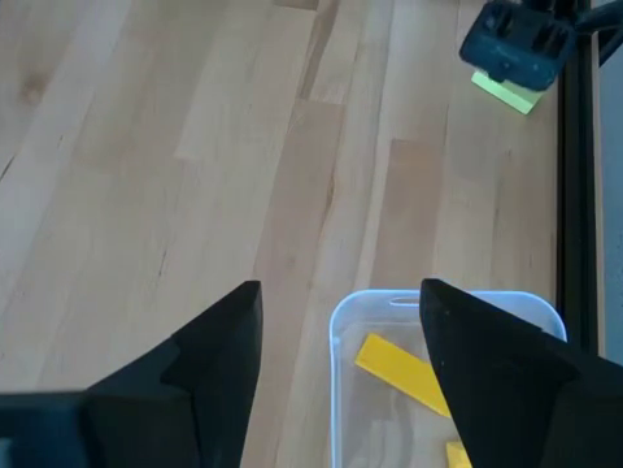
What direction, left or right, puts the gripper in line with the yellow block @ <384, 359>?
Going by the photo, right.
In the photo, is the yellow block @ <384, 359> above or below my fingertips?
In the photo, the yellow block @ <384, 359> is below the fingertips.
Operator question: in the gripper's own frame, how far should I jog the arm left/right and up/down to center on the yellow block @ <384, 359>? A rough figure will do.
Go 5 cm to the right and 14 cm down.
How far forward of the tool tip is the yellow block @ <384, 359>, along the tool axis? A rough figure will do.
Roughly 16 cm ahead of the tips.
